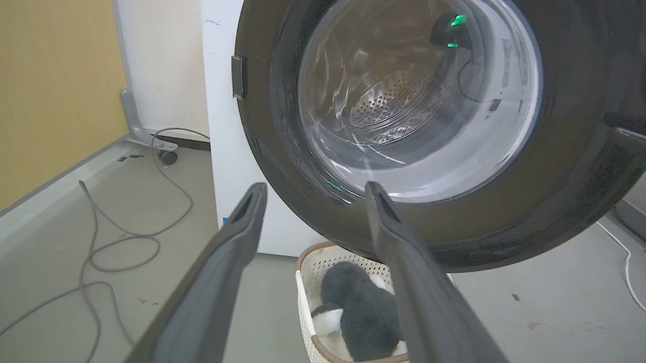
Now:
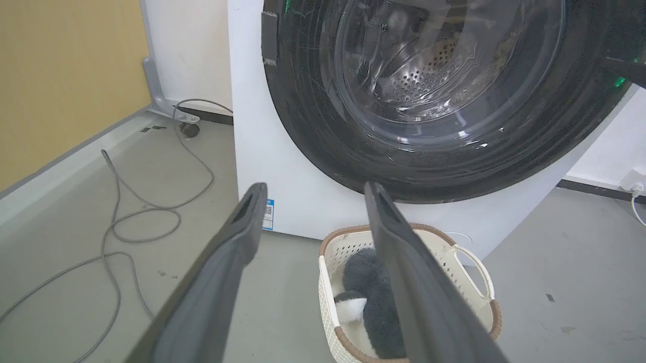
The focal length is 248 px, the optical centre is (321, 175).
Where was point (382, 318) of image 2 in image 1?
[357, 326]
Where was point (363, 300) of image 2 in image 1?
[340, 311]
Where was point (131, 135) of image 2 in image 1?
[108, 165]
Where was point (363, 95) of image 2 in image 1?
[330, 121]
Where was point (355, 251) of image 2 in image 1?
[330, 265]
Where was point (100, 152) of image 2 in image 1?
[78, 183]
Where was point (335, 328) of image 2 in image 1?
[312, 337]
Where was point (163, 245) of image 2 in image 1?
[143, 272]
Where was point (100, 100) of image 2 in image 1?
[78, 132]
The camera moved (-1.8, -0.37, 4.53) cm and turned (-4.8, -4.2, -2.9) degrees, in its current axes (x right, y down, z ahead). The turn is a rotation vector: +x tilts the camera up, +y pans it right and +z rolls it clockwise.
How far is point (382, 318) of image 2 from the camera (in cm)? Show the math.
Match in image 1: (357, 326)
Lens distortion: small
With the camera's turn undone = (357, 326) rotated by (4.8, 4.2, 2.9) degrees = (367, 302)
Parallax in y = 302 − 318 = -16 px
Pixels from centre = 302 − 175 = 127 px
Depth = (focal length × move down − pixels from centre × move ahead) ÷ parallax = (248 × (-0.37) − 127 × 4.53) ÷ (-16) = (-91.76 − 575.31) ÷ (-16) = -667.07 ÷ (-16) = 41.7 cm
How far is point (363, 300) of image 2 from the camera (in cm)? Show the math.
Match in image 1: (340, 311)
Lens distortion: small
With the camera's turn undone = (340, 311) rotated by (4.8, 4.2, 2.9) degrees = (351, 287)
Parallax in y = 287 − 300 = -13 px
Pixels from centre = 287 − 175 = 112 px
Depth = (focal length × move down − pixels from centre × move ahead) ÷ parallax = (248 × (-0.37) − 112 × 4.53) ÷ (-13) = (-91.76 − 507.36) ÷ (-13) = -599.12 ÷ (-13) = 46.1 cm
